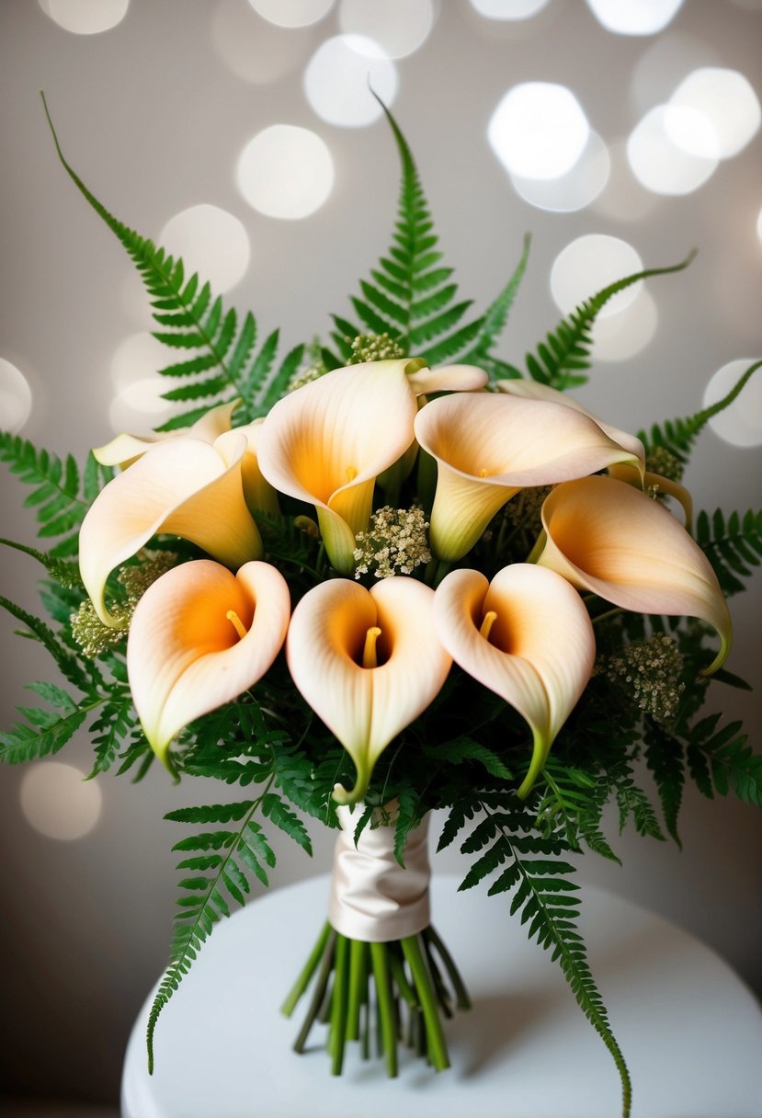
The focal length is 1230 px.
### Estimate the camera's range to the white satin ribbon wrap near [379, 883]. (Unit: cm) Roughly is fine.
In this image, the depth of the white satin ribbon wrap near [379, 883] is roughly 83 cm.

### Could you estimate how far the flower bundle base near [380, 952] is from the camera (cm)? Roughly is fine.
The flower bundle base near [380, 952] sits 85 cm from the camera.

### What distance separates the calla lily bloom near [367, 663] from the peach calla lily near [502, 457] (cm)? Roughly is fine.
The peach calla lily near [502, 457] lies at a distance from the calla lily bloom near [367, 663] of about 14 cm.

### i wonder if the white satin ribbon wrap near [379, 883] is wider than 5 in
no

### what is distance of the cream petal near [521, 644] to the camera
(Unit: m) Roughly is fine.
Seen from the camera, the cream petal near [521, 644] lies at a depth of 0.66 m.

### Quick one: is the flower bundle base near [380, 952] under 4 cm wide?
no

